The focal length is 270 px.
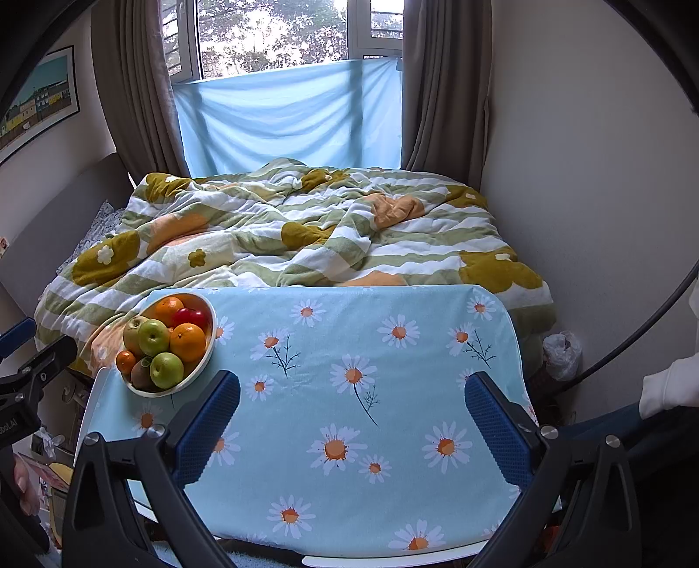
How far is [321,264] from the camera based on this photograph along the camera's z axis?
2.229 feet

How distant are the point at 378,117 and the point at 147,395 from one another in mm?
1574

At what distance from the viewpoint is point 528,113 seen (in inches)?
26.86

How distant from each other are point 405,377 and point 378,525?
0.200 meters

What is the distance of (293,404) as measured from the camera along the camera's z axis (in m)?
0.324

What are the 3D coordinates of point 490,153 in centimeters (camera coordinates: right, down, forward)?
(70.2, -72.7, 106.7)

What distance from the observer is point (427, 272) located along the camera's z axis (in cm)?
68.3

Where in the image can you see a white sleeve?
[669, 385]

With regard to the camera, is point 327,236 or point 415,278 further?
point 327,236

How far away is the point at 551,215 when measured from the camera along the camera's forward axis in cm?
71.5

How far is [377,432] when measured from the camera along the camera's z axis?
29.8 centimetres

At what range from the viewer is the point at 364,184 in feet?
3.530

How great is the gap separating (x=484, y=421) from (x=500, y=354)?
321 mm

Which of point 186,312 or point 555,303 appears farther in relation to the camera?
point 555,303

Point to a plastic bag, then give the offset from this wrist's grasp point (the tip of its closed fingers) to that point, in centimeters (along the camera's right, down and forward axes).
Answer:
(562, 350), offset (65.4, 12.3, 49.8)

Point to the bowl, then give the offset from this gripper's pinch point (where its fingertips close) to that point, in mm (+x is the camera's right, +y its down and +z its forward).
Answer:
[191, 368], offset (-229, 64, 199)

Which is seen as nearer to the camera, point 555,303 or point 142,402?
point 142,402

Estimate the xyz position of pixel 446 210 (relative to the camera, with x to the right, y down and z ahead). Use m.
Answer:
(0.372, -0.338, 0.948)

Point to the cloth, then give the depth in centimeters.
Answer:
(371,437), 29.4 centimeters

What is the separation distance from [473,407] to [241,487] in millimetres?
294

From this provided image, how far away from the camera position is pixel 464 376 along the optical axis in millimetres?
342
